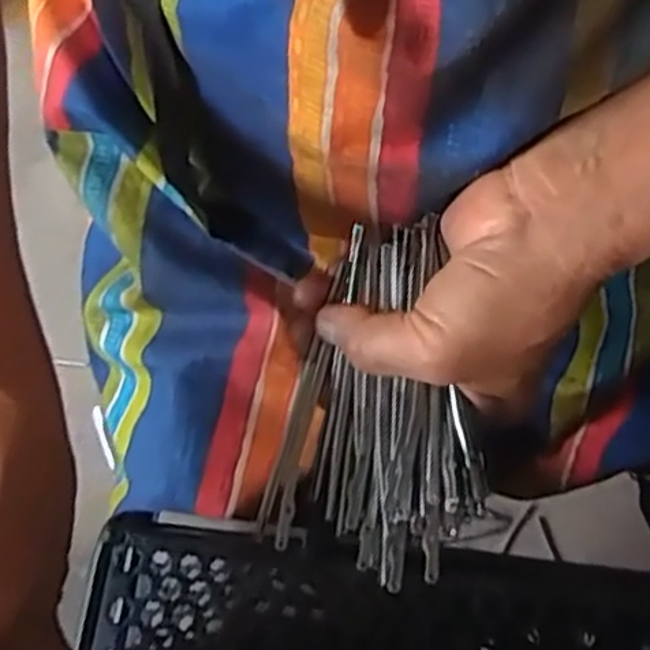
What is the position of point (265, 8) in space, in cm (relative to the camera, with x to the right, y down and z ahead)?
(-2.0, -10.5, 26.1)

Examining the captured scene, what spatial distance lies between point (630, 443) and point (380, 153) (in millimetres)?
275

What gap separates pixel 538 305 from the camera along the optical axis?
0.906ft

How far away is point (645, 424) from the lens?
0.479m

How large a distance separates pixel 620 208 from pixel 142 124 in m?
0.240

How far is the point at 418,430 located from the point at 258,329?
0.138 metres

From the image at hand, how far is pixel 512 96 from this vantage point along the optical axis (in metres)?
0.269

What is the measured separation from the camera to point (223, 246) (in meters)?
0.420

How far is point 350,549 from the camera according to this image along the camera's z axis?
1.155 ft

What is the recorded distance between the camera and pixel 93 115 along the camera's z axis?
1.322ft

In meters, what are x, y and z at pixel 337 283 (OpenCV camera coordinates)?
(0.006, -0.018, 0.332)

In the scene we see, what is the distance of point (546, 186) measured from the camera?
0.279 m

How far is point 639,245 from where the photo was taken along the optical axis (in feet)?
0.890

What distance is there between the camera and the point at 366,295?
0.329m

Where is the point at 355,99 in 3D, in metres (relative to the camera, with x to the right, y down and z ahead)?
(0.011, -0.078, 0.275)

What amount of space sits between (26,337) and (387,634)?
6.95 inches

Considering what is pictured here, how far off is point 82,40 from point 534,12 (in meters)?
0.253
